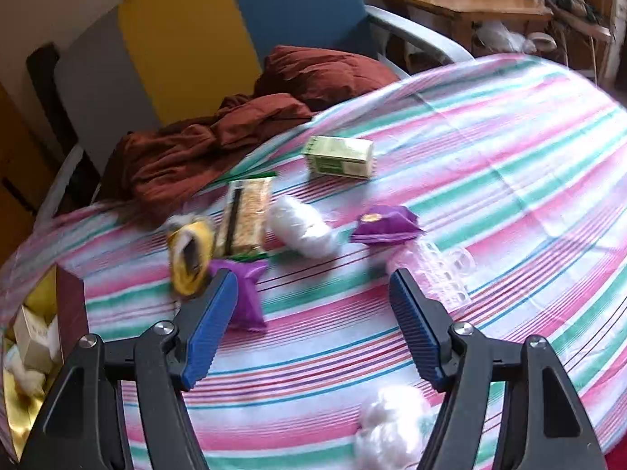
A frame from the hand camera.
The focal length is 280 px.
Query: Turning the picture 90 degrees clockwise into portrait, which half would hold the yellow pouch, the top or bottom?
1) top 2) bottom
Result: 1
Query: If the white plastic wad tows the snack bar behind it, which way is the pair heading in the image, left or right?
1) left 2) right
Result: 2
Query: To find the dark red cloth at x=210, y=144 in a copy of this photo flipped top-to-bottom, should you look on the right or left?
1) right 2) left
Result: 2
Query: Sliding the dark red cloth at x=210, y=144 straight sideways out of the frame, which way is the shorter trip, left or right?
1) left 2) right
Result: 1
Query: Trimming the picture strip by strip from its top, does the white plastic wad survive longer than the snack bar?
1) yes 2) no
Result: 1
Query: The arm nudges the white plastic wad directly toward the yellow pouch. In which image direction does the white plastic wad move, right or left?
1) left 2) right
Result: 1
